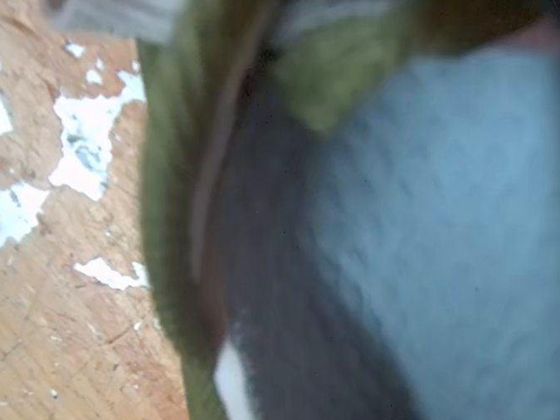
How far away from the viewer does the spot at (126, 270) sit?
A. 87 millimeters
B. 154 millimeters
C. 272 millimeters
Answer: B. 154 millimeters
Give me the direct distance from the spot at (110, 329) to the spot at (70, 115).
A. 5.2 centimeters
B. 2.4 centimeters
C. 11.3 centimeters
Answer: A. 5.2 centimeters
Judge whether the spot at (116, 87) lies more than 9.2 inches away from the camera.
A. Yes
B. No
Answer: B. No
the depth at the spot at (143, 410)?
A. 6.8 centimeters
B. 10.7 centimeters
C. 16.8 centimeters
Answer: C. 16.8 centimeters
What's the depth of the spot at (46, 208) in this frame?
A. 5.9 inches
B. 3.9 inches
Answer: A. 5.9 inches
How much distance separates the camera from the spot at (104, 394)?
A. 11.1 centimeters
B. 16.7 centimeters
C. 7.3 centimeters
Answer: B. 16.7 centimeters
